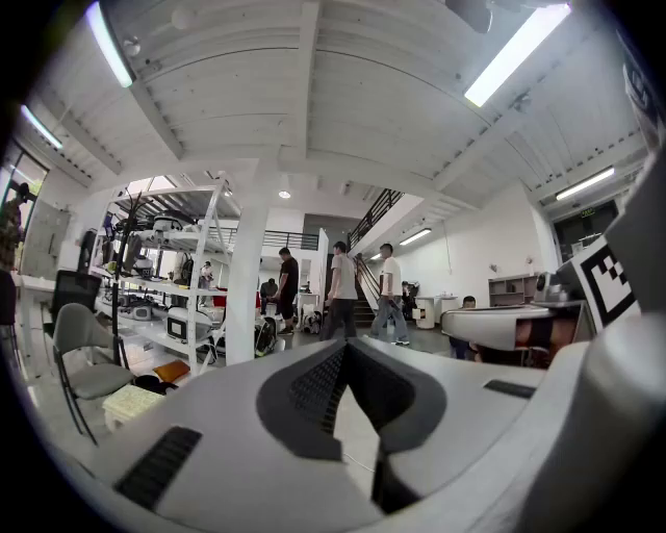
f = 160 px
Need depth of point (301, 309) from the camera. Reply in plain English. The distance between the lens and point (301, 309) is 305.7 cm.
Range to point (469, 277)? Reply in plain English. From the lens, point (469, 277) is about 243.4 cm away.
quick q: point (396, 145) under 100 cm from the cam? No.
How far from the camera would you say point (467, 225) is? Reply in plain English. From the lens, point (467, 225) is about 249.8 cm away.
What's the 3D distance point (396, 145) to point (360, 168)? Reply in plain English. The distance separating point (396, 145) and point (360, 168) is roughly 51.0 cm.
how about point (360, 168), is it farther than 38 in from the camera Yes.
